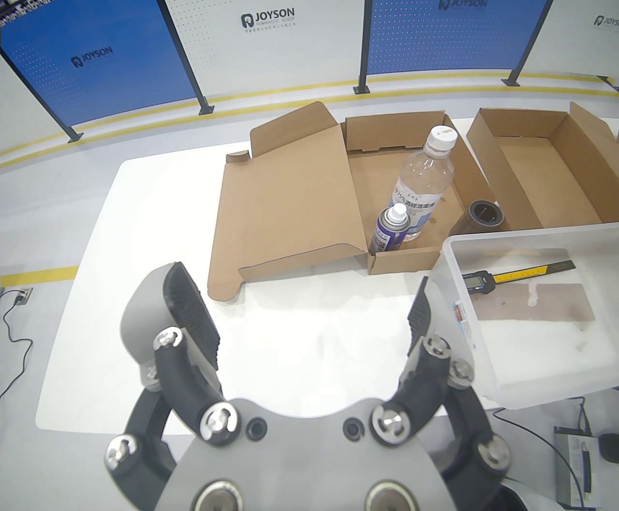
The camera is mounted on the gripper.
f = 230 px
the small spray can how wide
4.0 centimeters.
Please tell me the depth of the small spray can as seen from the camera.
30.4 centimeters.
